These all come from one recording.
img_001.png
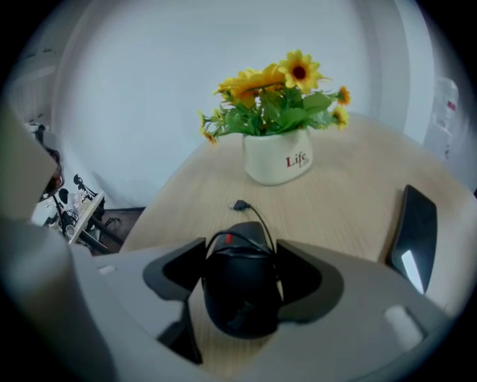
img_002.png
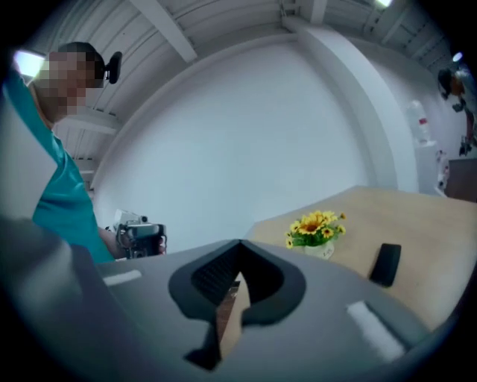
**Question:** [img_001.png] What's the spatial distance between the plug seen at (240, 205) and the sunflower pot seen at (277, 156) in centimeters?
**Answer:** 8.5

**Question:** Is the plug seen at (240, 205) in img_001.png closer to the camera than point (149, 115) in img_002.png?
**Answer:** yes

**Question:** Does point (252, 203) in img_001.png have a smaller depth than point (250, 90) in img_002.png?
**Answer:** yes

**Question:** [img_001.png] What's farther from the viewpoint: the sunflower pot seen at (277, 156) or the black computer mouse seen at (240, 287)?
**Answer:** sunflower pot

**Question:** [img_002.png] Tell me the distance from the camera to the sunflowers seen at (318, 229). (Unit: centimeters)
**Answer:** 29.0

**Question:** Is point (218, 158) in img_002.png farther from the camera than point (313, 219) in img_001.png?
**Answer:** yes

